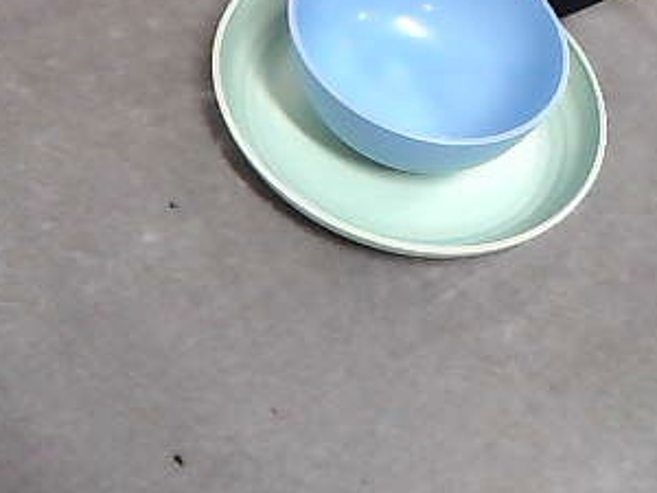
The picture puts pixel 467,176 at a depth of 0.494 metres.
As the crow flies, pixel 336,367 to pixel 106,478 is 0.104 metres.
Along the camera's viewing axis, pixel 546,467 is 0.421 metres out.
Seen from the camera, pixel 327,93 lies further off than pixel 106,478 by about 0.059 metres.
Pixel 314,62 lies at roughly 0.496 metres from the camera.
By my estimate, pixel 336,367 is 0.431 metres from the camera.
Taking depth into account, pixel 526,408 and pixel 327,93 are 0.167 metres apart.
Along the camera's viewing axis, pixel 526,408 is 0.435 metres out.
